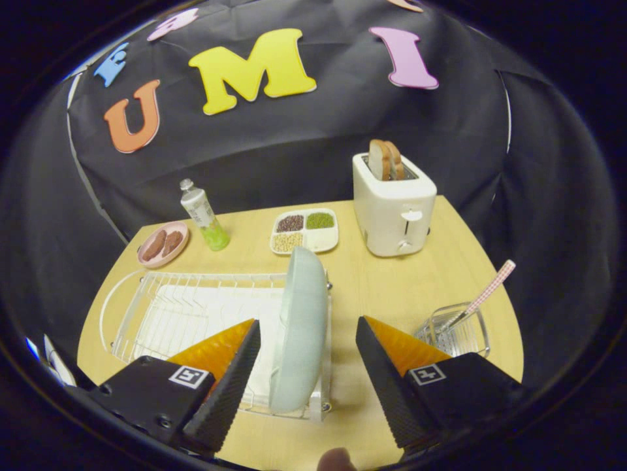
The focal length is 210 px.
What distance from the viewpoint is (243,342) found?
0.10 metres

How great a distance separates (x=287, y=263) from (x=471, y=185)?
2.570 ft

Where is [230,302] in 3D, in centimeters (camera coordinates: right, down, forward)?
(-15.9, 14.6, 36.1)

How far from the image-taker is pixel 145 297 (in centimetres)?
37.7

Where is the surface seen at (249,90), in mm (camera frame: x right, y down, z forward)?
(-178, -478, 438)

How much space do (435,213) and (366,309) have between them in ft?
1.28

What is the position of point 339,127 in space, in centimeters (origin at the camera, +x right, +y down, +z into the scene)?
(7.7, -36.2, 53.5)

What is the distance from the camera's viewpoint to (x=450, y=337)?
237mm

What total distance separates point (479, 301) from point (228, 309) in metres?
0.41

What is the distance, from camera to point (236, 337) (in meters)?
0.11

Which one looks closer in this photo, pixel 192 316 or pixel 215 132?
pixel 192 316

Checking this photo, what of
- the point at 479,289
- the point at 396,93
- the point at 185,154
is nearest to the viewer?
the point at 479,289

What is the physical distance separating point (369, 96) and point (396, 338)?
65.0cm

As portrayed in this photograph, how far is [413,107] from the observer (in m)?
0.47

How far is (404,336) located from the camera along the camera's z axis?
105 mm

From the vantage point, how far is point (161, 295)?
38.0 centimetres

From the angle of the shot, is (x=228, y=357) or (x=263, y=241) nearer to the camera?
(x=228, y=357)

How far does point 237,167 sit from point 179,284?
438 millimetres

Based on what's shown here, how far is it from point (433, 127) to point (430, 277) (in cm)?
54.4

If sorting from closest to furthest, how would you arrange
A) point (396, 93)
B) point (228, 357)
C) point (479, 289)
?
point (228, 357) < point (479, 289) < point (396, 93)

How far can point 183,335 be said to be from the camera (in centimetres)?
29.6

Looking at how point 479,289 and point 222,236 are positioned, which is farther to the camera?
point 222,236

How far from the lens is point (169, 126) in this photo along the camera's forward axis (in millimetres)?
475
